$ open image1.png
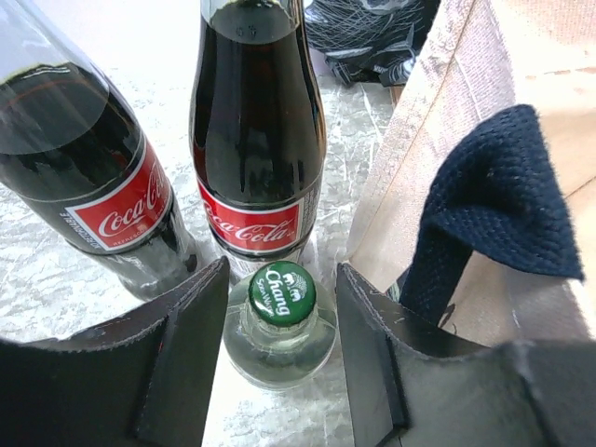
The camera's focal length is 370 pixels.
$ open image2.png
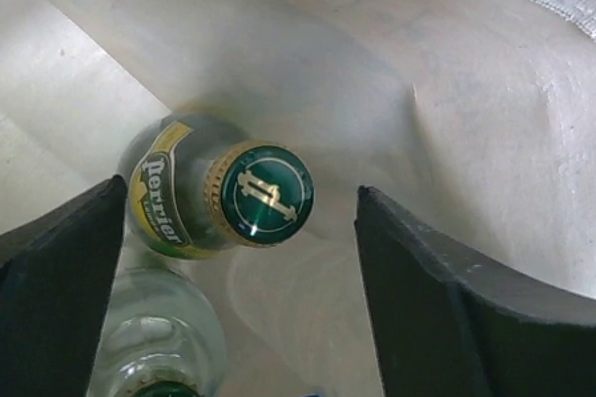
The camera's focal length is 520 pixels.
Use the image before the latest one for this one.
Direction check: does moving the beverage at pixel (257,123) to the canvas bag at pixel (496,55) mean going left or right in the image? right
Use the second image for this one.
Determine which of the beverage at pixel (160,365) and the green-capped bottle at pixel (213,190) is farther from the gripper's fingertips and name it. beverage
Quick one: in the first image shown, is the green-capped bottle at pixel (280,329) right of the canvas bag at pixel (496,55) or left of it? left
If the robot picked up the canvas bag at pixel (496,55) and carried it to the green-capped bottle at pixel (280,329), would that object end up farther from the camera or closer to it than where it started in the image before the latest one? farther
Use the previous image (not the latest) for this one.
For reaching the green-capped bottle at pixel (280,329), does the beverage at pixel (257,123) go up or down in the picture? down
